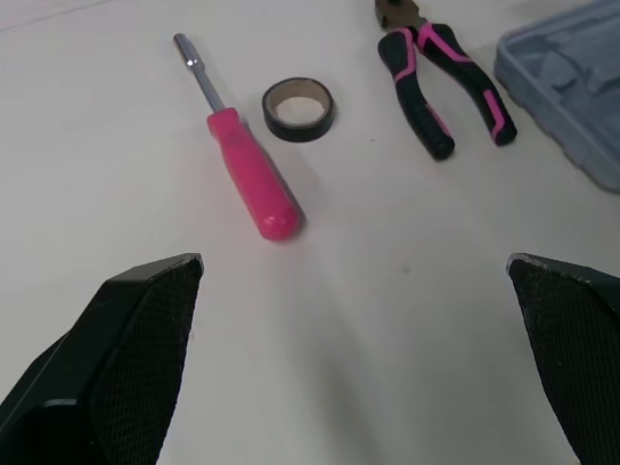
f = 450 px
| excess range of the spot at pixel 390,407 relative to the spot at pixel 616,378 | 12.0 centimeters |
| distance from the spot at pixel 390,407 to the spot at pixel 385,131 | 15.2 centimeters |
| depth reading for the spot at pixel 257,204 | 22.2 centimeters |
| the spot at pixel 385,131 depth value | 26.0 centimeters |
| straight-line distance the spot at pixel 257,204 to the spot at pixel 366,388 | 10.0 centimeters |
